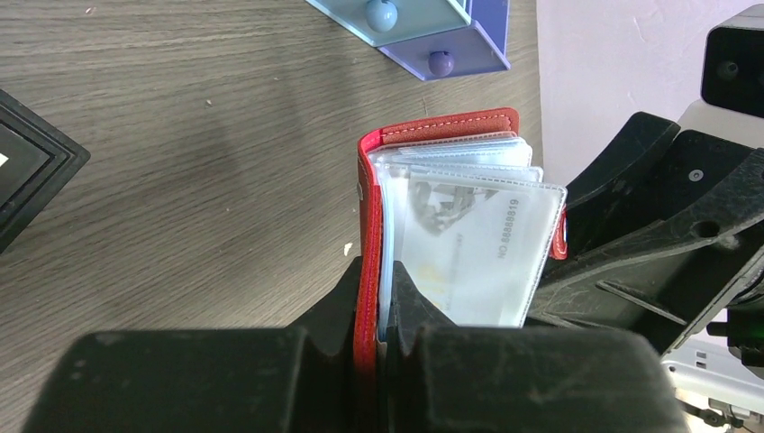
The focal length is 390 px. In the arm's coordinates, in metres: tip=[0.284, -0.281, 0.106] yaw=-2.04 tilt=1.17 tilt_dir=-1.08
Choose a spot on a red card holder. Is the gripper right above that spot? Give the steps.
Red card holder: pixel (492, 121)
Where the gripper would land: (235, 250)
Error right in the picture ≈ 0.026 m
Error up in the picture ≈ 0.056 m
Picture right, in the arm's axes = (cos(yaw), sin(yaw)) = (cos(-2.04), sin(-2.04)) = (-0.452, -0.892)
Picture up, in the arm's axes = (-sin(yaw), cos(yaw)) = (0.892, -0.452)
Move = error right * picture right + error up * picture up = 0.026 * (-0.452, -0.892) + 0.056 * (0.892, -0.452) = (0.038, -0.049) m
New position = tip + move = (0.284, -0.281) + (0.038, -0.049) = (0.322, -0.330) m
Distance to move = sqrt(0.038^2 + (-0.049)^2) = 0.062 m
Lined up (within 0.02 m)? 0.062 >= 0.02, so no
